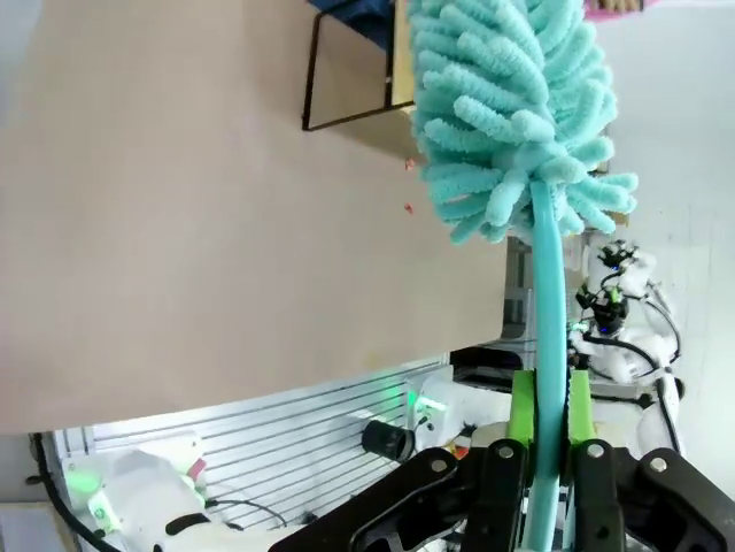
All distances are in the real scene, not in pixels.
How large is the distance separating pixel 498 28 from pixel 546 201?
0.234 ft

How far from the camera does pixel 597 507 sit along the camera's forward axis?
7.3cm

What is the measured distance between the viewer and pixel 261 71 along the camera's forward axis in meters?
0.52

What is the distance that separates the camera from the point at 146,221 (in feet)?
1.40

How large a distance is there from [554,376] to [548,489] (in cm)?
3.7

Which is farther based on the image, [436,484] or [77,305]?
[77,305]

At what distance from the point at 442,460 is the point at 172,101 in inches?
19.96

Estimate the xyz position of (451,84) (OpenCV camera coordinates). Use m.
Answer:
(0.027, -0.075, 0.132)

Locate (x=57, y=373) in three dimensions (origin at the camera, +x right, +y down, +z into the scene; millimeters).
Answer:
(-338, 80, 345)

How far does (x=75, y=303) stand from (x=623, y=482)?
477mm

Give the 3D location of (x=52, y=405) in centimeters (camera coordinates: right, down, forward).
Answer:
(-34.4, 11.4, 33.6)

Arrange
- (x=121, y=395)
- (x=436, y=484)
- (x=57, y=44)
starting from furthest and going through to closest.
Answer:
(x=121, y=395)
(x=57, y=44)
(x=436, y=484)

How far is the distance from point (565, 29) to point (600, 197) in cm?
7.1

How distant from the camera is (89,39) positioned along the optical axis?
1.046ft

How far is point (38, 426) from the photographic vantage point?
12.46 inches

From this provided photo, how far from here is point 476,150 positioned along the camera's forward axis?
0.14 metres

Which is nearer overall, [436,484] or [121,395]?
[436,484]

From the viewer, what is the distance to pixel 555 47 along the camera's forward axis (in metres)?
0.14

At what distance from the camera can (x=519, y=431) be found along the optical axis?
110 mm

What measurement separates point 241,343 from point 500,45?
1.636 ft

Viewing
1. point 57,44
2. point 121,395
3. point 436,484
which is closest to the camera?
point 436,484

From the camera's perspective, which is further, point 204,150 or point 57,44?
point 204,150

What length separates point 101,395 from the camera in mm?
394
